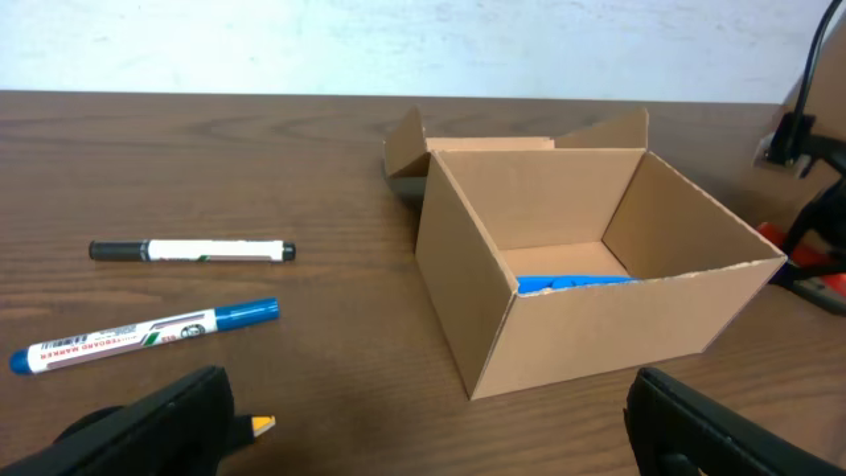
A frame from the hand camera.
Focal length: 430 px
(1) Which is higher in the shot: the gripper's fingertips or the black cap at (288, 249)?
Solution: The black cap at (288, 249) is higher in the shot.
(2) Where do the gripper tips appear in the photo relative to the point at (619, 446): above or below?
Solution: In the photo, the gripper tips are above the point at (619, 446).
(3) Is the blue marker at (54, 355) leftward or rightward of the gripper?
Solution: The blue marker at (54, 355) is positioned to the gripper's left.
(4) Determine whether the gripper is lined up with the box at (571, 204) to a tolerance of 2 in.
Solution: no
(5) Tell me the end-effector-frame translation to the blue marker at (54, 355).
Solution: Using the gripper's own axes, the move from the fingertips to the blue marker at (54, 355) is 8.1 in to the left, 3.5 in down and 4.4 in forward.
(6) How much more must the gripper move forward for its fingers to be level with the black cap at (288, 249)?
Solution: In the pointing direction, the distance still to close between the jaws and the black cap at (288, 249) is 8.6 in.
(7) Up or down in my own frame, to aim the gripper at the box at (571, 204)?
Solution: In the gripper's own frame, the vertical direction toward the box at (571, 204) is down.
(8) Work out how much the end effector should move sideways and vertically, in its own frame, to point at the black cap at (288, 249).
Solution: To line the gripper up with the black cap at (288, 249) in its own frame, it should move 4.1 in to the left and 3.1 in down.
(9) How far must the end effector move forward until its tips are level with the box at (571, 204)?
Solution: The along-axis distance from the fingertips to the box at (571, 204) works out to 10.8 in.
